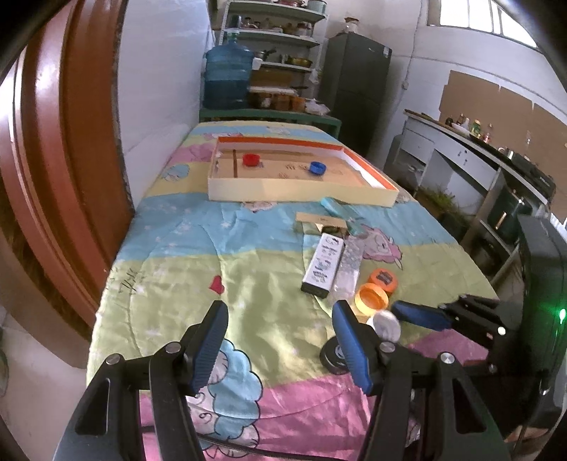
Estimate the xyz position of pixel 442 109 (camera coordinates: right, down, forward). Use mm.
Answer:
(1438, -1226, 1221)

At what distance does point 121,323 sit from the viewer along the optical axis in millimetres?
129

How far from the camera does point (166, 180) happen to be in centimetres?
30.2

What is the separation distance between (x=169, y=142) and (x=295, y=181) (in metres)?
0.32

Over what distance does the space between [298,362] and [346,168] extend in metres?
0.41

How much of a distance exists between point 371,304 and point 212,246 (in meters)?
0.16

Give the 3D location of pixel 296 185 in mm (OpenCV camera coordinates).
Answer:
(21, -81, 277)

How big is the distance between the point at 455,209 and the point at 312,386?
1573 mm

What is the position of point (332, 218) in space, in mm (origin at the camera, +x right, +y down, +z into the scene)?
(61, -34, 248)

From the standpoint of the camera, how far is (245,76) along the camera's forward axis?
892mm

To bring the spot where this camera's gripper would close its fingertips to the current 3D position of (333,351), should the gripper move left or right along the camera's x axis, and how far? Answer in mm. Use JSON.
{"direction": "right", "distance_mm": 37}

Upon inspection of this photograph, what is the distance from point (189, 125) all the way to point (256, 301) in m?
0.71

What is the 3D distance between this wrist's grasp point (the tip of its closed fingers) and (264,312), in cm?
4.0

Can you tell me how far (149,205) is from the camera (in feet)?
0.81

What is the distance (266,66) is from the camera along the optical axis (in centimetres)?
163.4

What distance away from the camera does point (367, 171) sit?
39.7 centimetres

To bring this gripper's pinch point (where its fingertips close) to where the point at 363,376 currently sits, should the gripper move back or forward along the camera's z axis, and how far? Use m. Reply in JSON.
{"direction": "back", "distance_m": 0.064}

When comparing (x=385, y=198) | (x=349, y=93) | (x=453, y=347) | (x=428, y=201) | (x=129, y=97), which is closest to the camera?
(x=453, y=347)

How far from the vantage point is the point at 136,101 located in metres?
0.19

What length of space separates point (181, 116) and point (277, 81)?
0.84 metres

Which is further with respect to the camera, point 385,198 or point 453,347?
point 385,198

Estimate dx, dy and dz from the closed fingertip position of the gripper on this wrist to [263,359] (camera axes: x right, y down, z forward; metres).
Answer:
(-0.011, 0.043, 0.005)

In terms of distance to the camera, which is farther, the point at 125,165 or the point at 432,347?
the point at 125,165

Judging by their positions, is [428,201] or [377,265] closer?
[377,265]

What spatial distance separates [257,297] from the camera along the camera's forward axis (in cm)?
17.4

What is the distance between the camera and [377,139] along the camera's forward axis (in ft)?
7.05

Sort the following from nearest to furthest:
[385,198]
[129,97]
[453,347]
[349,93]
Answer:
[453,347] < [129,97] < [385,198] < [349,93]
